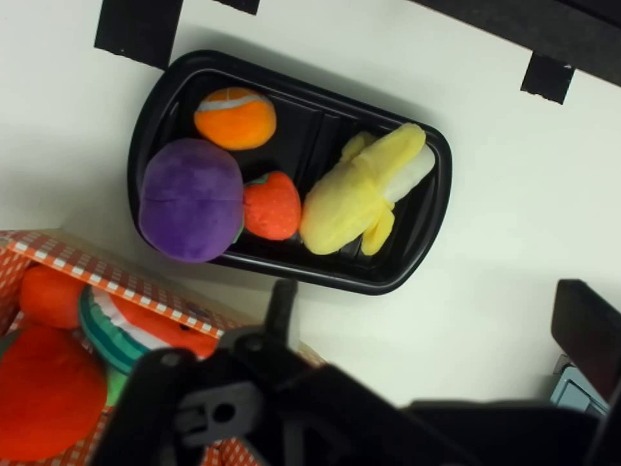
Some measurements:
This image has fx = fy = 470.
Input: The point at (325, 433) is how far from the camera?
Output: 3.3 inches.
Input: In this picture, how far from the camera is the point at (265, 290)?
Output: 16.8 inches.
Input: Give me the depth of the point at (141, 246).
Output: 15.4 inches.
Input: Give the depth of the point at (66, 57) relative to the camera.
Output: 13.5 inches.
